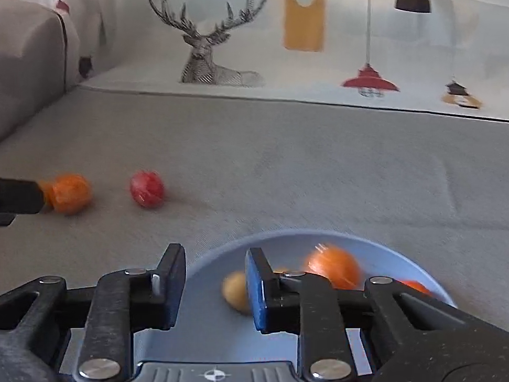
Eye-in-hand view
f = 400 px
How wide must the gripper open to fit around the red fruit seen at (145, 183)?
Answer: It measures about 1.2 inches.
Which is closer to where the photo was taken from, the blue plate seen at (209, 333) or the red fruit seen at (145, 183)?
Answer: The blue plate is nearer the lens.
